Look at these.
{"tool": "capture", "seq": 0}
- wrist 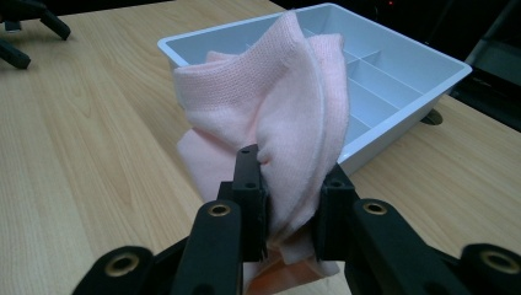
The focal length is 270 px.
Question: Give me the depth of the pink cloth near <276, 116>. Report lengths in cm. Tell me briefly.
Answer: The pink cloth near <276, 116> sits 8.9 cm from the camera.

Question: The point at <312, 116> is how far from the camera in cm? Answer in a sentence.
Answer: Relative to the camera, the point at <312, 116> sits at a depth of 7.6 cm.

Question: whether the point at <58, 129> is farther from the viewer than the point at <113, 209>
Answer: yep

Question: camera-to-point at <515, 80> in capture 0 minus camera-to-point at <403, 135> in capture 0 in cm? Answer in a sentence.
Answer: The additional distance from the camera to the point at <515, 80> in capture 0, beyond the point at <403, 135> in capture 0, is 113.2 cm.

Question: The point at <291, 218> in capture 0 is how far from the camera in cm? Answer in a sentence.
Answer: The range from the camera to the point at <291, 218> in capture 0 is 8.0 cm.

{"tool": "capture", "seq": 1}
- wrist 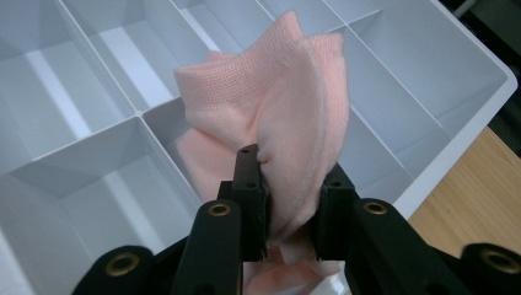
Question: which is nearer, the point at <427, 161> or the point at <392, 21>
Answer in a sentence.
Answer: Comparing the point at <427, 161> and the point at <392, 21>, the smaller distance from the camera belongs to the point at <427, 161>.

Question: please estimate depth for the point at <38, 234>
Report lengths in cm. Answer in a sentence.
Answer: Looking through the camera, the point at <38, 234> is about 10.4 cm away.

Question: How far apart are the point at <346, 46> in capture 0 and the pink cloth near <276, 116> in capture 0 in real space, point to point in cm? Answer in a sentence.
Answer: Between the point at <346, 46> in capture 0 and the pink cloth near <276, 116> in capture 0, the distance is 41.4 cm.

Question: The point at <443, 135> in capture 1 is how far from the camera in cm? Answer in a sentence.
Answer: From the lens, the point at <443, 135> in capture 1 is about 18.0 cm away.

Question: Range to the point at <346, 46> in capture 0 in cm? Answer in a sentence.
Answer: The distance from the camera to the point at <346, 46> in capture 0 is 44.5 cm.

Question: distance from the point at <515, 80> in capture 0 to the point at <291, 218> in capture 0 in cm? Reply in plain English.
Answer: Straight-line distance, the point at <515, 80> in capture 0 to the point at <291, 218> in capture 0: 203.1 cm.

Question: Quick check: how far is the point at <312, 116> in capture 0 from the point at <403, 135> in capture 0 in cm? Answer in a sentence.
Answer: A straight line from the point at <312, 116> in capture 0 to the point at <403, 135> in capture 0 would be 32.5 cm long.

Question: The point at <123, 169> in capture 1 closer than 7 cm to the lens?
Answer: nope

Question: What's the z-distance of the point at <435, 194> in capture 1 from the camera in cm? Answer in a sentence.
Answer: The distance from the camera to the point at <435, 194> in capture 1 is 23.6 cm.

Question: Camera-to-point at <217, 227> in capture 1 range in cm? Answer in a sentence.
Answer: The camera sees the point at <217, 227> in capture 1 at a depth of 6.1 cm.

